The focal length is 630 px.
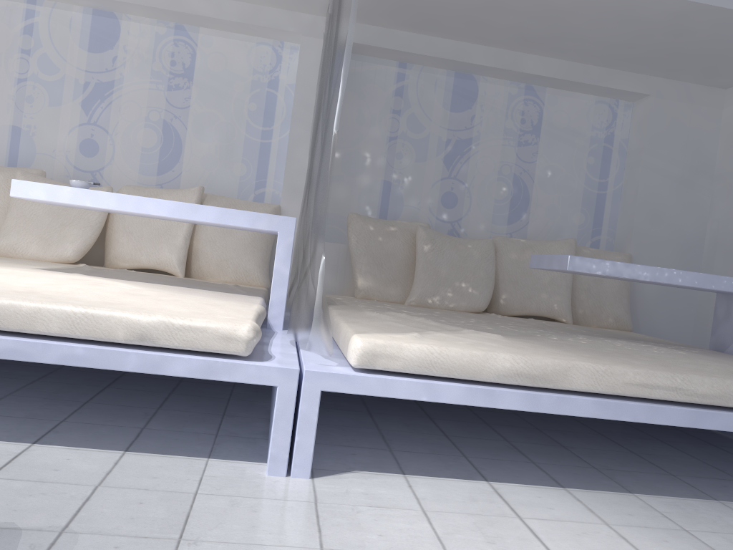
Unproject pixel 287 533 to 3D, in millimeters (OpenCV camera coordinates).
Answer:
(-173, 563, 1386)

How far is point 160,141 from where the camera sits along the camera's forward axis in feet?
12.5

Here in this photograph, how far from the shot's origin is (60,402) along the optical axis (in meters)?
2.18

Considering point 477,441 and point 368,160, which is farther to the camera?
point 368,160

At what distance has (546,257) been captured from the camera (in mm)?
2891

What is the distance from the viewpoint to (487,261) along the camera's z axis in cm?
371

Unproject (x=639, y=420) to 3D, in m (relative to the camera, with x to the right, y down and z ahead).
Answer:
(0.80, 0.43, 1.86)

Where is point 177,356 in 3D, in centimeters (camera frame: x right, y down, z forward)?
(-50, 22, 168)

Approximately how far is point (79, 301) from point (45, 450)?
41cm

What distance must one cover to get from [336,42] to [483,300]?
1972 millimetres

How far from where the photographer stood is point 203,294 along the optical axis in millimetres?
2528

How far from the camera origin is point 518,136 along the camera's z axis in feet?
13.4

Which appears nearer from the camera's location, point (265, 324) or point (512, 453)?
point (512, 453)

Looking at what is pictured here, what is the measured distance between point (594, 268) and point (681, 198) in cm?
177

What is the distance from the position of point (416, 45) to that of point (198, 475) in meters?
2.93

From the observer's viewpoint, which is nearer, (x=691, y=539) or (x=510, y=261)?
(x=691, y=539)

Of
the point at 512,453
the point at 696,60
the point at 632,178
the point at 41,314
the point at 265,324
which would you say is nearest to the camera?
the point at 41,314

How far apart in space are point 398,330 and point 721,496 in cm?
118

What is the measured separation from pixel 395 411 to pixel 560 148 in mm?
2307

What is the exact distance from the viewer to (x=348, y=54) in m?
1.72

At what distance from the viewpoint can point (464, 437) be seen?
2.40 m

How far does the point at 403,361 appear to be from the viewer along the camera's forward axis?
1.77m

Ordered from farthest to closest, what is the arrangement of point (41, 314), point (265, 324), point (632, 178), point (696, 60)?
1. point (632, 178)
2. point (696, 60)
3. point (265, 324)
4. point (41, 314)
